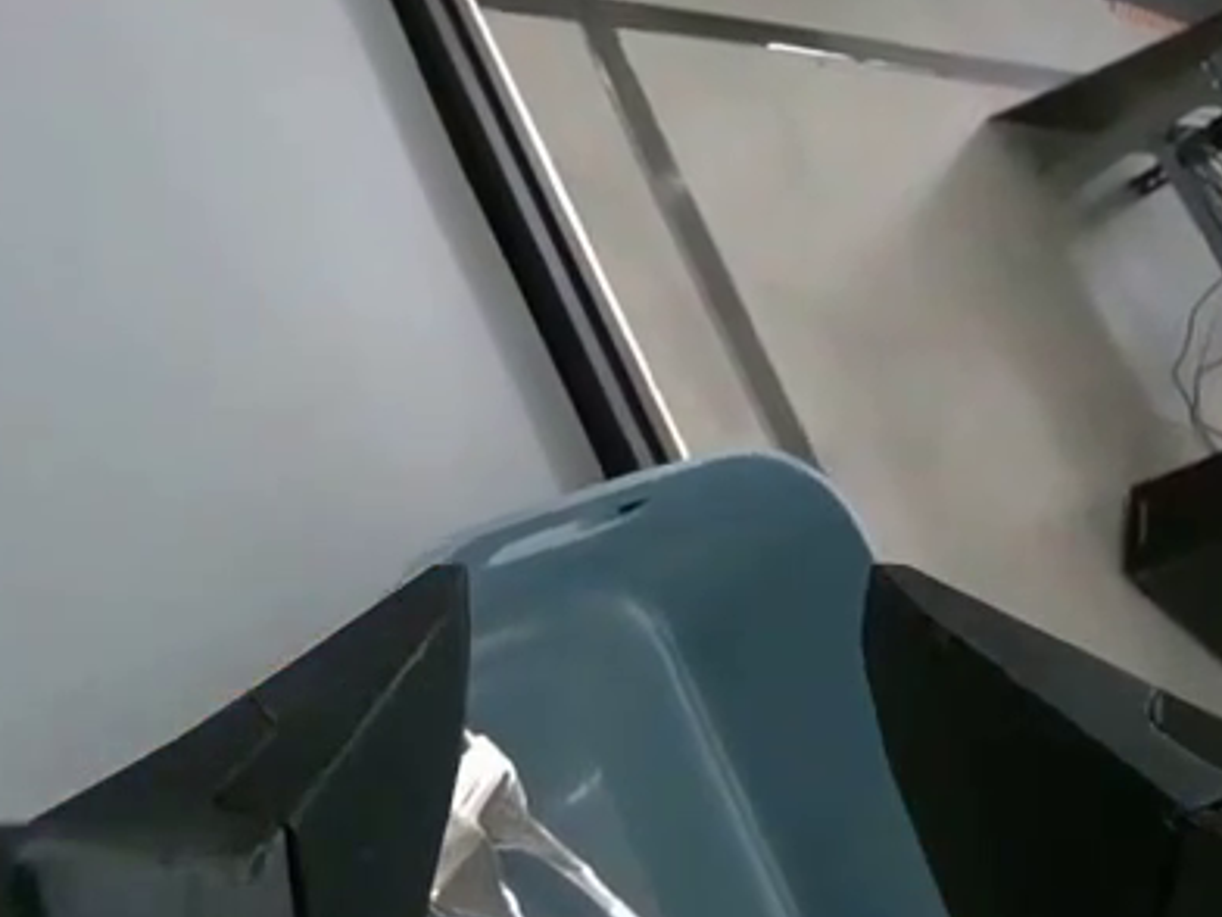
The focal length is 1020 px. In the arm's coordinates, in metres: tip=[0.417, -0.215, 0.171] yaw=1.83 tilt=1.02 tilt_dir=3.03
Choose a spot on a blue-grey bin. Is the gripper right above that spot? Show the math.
Blue-grey bin: pixel (681, 637)
Where the gripper would land: (275, 852)
Error right in the picture ≈ 0.106 m
Error up in the picture ≈ 0.067 m
Picture right, in the arm's axes = (cos(yaw), sin(yaw)) = (cos(1.83), sin(1.83)) = (-0.256, 0.967)
Picture up, in the arm's axes = (-sin(yaw), cos(yaw)) = (-0.967, -0.256)
Move = error right * picture right + error up * picture up = 0.106 * (-0.256, 0.967) + 0.067 * (-0.967, -0.256) = (-0.092, 0.085) m
New position = tip + move = (0.417, -0.215) + (-0.092, 0.085) = (0.325, -0.130) m
Length of the move = sqrt((-0.092)^2 + 0.085^2) = 0.125 m
Lined up (within 0.02 m)? 0.125 >= 0.02, so no
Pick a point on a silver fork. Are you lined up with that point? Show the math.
Silver fork: pixel (509, 831)
Where the gripper would land: (275, 852)
Error right in the picture ≈ 0.052 m
Error up in the picture ≈ 0.007 m
Picture right, in the arm's axes = (cos(yaw), sin(yaw)) = (cos(1.83), sin(1.83)) = (-0.256, 0.967)
Picture up, in the arm's axes = (-sin(yaw), cos(yaw)) = (-0.967, -0.256)
Move = error right * picture right + error up * picture up = 0.052 * (-0.256, 0.967) + 0.007 * (-0.967, -0.256) = (-0.020, 0.048) m
New position = tip + move = (0.417, -0.215) + (-0.020, 0.048) = (0.397, -0.167) m
Length of the move = sqrt((-0.020)^2 + 0.048^2) = 0.052 m
Lined up (within 0.02 m)? 0.052 >= 0.02, so no
